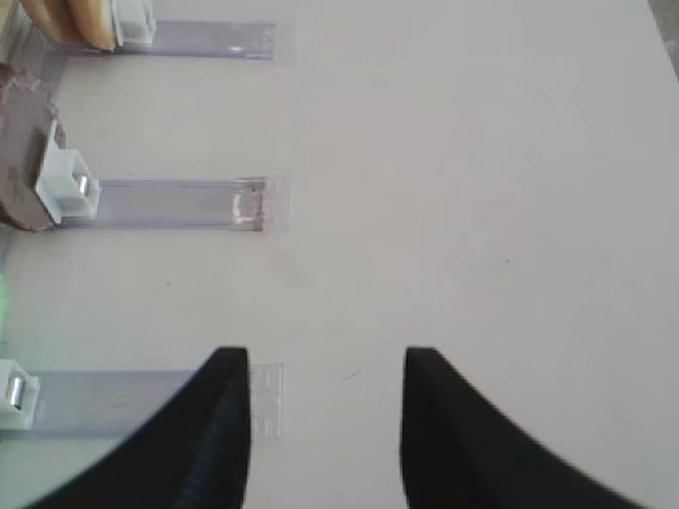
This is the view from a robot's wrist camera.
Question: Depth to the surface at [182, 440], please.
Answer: From the lens, the surface at [182, 440] is about 8.4 cm away.

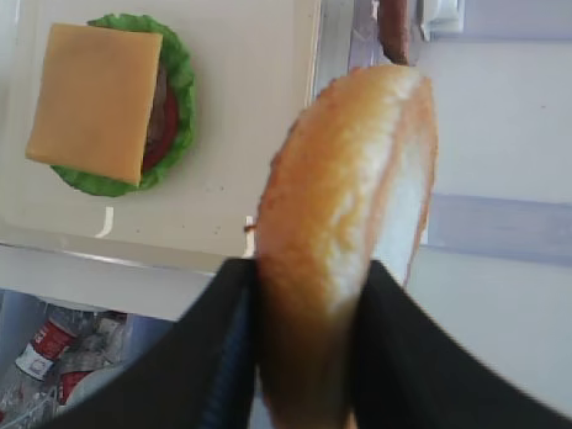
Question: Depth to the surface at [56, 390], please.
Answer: From the lens, the surface at [56, 390] is about 119.0 cm away.

